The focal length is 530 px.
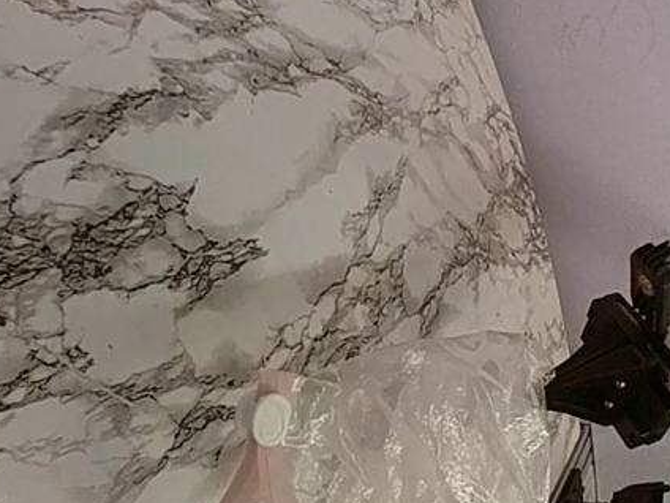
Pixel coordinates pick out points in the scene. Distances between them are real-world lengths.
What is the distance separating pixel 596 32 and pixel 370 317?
599mm

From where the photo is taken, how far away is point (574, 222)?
0.743 metres

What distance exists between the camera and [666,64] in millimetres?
625

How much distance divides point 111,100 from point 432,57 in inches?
15.74

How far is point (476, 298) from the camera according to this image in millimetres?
502

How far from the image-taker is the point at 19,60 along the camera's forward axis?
0.201 meters

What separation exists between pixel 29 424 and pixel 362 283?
0.769ft

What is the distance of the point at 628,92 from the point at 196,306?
0.689 metres

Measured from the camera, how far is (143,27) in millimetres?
260

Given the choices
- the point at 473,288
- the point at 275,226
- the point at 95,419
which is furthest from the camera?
the point at 473,288

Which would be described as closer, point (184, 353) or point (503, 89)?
point (184, 353)

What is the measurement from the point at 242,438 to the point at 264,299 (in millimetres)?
76

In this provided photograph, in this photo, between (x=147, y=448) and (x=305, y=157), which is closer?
(x=147, y=448)

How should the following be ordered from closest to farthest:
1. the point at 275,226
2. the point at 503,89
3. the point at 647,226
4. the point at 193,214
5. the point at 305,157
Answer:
the point at 193,214, the point at 275,226, the point at 305,157, the point at 647,226, the point at 503,89

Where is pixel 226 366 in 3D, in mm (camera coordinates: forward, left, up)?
(259, 54, -57)

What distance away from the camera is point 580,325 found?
755 mm

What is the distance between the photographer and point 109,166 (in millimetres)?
230

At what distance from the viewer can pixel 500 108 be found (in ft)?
2.272

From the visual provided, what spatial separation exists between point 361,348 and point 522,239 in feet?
1.234

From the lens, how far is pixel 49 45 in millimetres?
214

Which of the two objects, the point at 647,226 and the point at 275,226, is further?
the point at 647,226

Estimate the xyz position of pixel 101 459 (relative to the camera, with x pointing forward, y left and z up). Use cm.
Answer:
(19.6, 9.7, -8.7)

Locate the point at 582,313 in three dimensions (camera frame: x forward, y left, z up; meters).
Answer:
(0.753, -0.379, -0.091)
